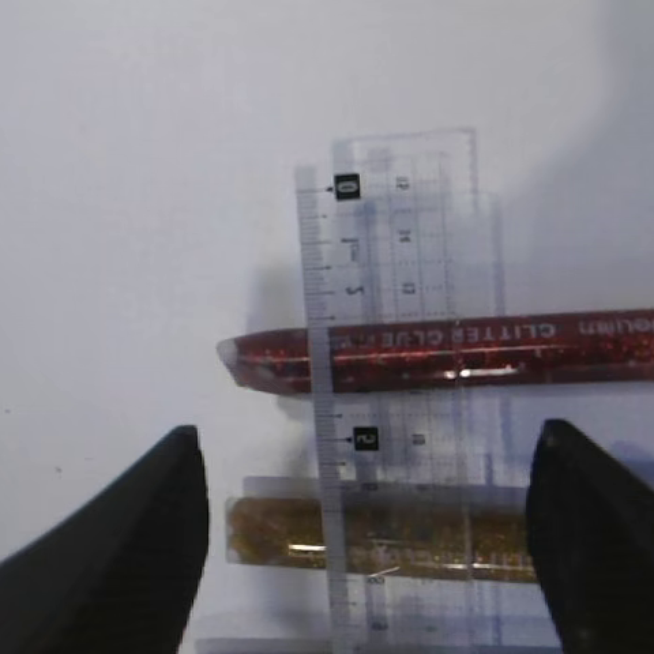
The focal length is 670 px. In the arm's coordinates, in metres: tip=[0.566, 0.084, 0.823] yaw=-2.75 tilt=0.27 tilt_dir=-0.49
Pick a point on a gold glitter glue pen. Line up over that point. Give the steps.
Gold glitter glue pen: at (450, 540)
Going straight down, the gripper lands at: (377, 406)
Error right in the picture ≈ 0.015 m
Error up in the picture ≈ -0.028 m
Picture right, in the arm's axes = (cos(yaw), sin(yaw)) = (cos(-2.75), sin(-2.75)) = (-0.924, -0.382)
Picture up, in the arm's axes = (-sin(yaw), cos(yaw)) = (0.382, -0.924)
Move = error right × picture right + error up × picture up = 0.015 × (-0.924, -0.382) + (-0.028) × (0.382, -0.924) = (-0.025, 0.020) m
New position = tip + move = (0.566, 0.084) + (-0.025, 0.020) = (0.541, 0.104) m
Length of the move = √((-0.025)² + 0.020²) = 0.032 m
Already lined up (within 0.02 m)? 0.032 ≥ 0.02, so no
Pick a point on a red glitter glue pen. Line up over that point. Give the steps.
Red glitter glue pen: at (506, 348)
Going straight down, the gripper lands at: (377, 406)
Error right in the picture ≈ 0.026 m
Error up in the picture ≈ 0.013 m
Picture right, in the arm's axes = (cos(yaw), sin(yaw)) = (cos(-2.75), sin(-2.75)) = (-0.924, -0.382)
Picture up, in the arm's axes = (-sin(yaw), cos(yaw)) = (0.382, -0.924)
Move = error right × picture right + error up × picture up = 0.026 × (-0.924, -0.382) + 0.013 × (0.382, -0.924) = (-0.019, -0.022) m
New position = tip + move = (0.566, 0.084) + (-0.019, -0.022) = (0.547, 0.062) m
Length of the move = √((-0.019)² + (-0.022)²) = 0.029 m
Already lined up (within 0.02 m)? 0.029 ≥ 0.02, so no
